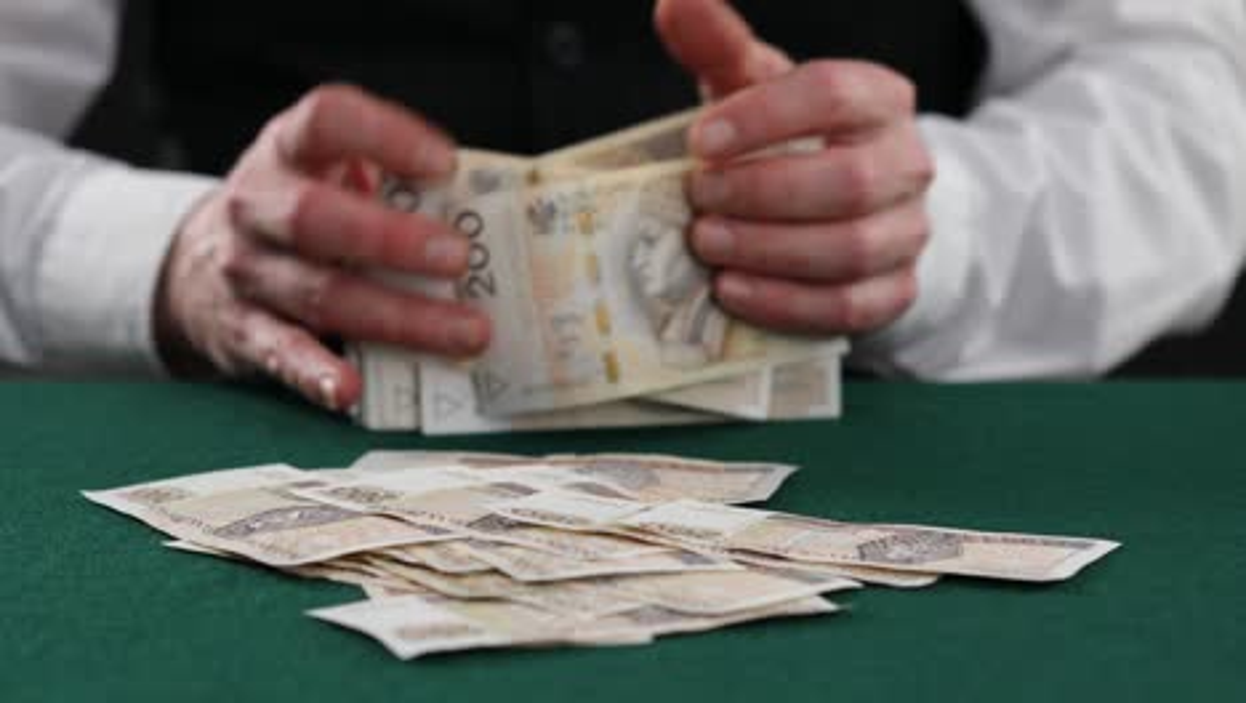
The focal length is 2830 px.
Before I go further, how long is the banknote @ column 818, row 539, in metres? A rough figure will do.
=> approximately 0.14 metres
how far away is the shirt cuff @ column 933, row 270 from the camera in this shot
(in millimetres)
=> approximately 878 millimetres
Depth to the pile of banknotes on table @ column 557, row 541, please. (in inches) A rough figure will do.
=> approximately 24 inches
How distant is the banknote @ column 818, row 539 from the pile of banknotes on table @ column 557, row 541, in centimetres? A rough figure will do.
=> approximately 6 centimetres
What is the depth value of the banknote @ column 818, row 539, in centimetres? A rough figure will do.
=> approximately 62 centimetres
